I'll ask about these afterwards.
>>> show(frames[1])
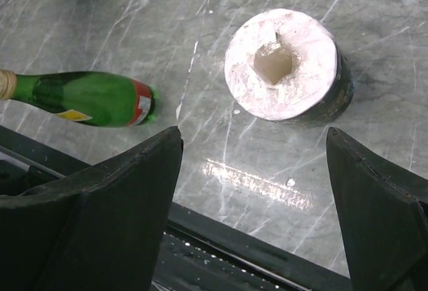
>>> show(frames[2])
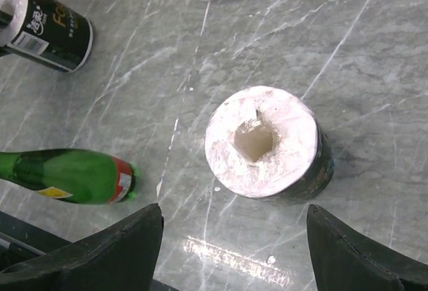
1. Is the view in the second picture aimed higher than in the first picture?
Yes
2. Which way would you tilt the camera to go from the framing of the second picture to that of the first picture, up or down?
Down
